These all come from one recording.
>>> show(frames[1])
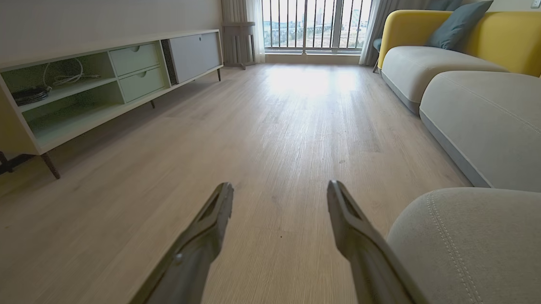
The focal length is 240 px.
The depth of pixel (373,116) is 1.62 m.
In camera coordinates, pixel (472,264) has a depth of 0.28 m.
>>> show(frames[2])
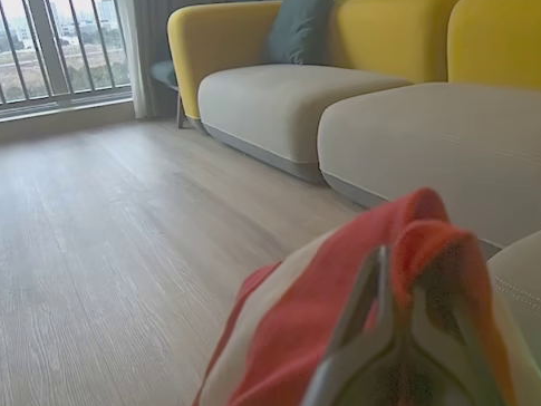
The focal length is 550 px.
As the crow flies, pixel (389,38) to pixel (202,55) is 1.12 m.
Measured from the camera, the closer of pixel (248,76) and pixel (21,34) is pixel (248,76).
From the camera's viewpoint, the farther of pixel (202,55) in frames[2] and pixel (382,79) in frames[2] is pixel (202,55) in frames[2].
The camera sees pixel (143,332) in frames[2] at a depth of 1.34 m.
